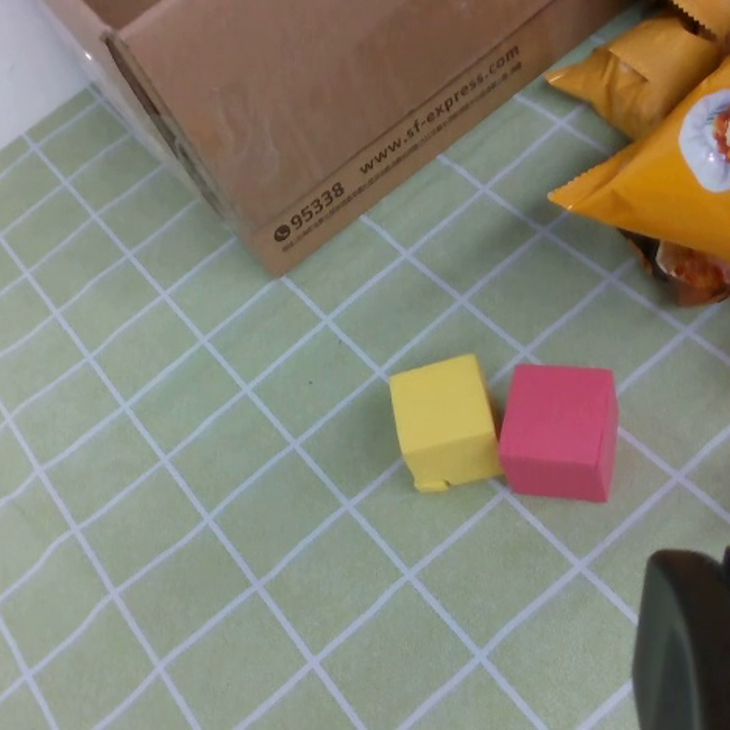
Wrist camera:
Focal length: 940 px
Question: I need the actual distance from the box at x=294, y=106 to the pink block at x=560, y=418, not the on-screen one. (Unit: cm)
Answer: 16.5cm

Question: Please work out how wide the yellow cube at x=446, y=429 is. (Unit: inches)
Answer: 1.4in

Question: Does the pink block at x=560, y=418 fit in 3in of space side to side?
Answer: yes

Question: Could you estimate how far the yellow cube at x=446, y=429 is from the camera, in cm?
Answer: 34.6cm

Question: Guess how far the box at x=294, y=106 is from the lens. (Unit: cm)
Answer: 38.2cm

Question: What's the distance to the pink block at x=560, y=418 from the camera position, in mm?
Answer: 332mm

